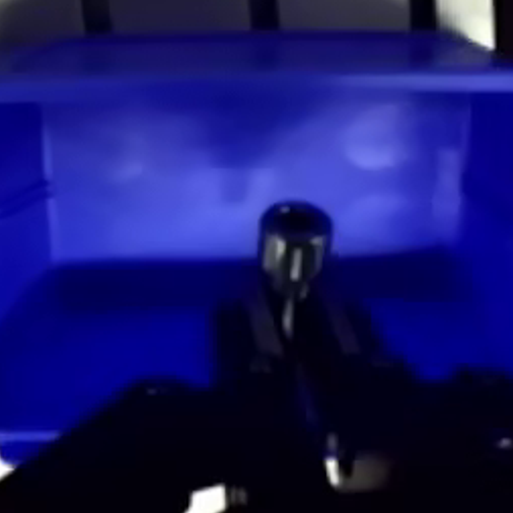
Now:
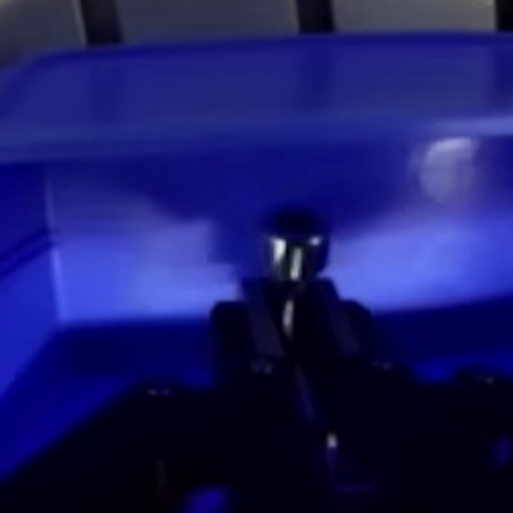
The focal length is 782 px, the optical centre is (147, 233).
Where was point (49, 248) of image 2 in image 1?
[47, 197]
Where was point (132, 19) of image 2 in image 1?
[121, 15]
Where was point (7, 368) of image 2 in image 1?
[10, 292]
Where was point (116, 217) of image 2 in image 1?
[103, 174]
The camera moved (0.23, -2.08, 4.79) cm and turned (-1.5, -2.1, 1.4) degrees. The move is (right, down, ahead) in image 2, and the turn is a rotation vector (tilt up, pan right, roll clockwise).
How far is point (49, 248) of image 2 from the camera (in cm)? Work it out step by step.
Match in image 1: (47, 197)
Lens distortion: small
Corrected for the turn = (47, 197) rotated by (1.5, 2.1, -1.4) degrees = (75, 179)
Disparity in y = 179 - 248 = -69 px
Pixels from centre = 179 - 233 = -54 px
Depth = (focal length * move down - pixels from centre * move ahead) / disparity = (782 * (-2.08) - (-54) * 4.79) / (-69) = (-1626.56 - (-258.66)) / (-69) = -1367.9 / (-69) = 19.8 cm
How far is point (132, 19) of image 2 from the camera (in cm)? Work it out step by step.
Match in image 1: (121, 15)
Lens distortion: too large to triangulate
Depth ≈ 17.8 cm
